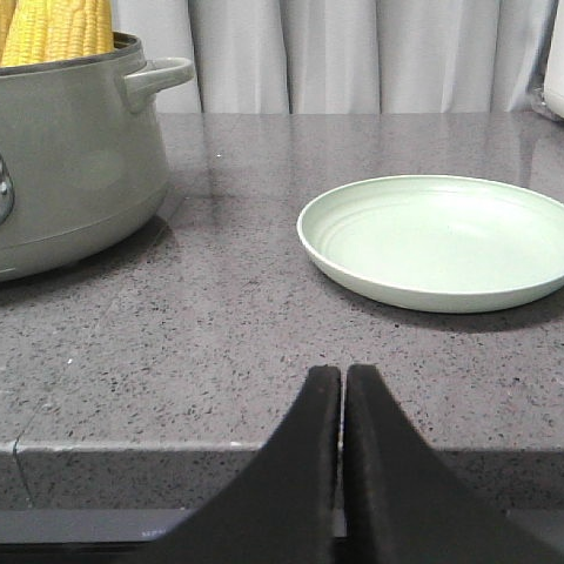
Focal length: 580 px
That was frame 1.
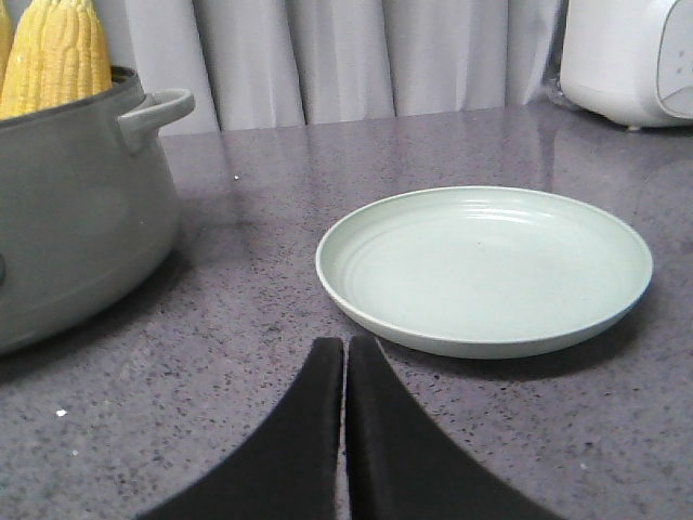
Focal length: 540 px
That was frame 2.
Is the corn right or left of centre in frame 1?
left

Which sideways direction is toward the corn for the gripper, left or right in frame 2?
left

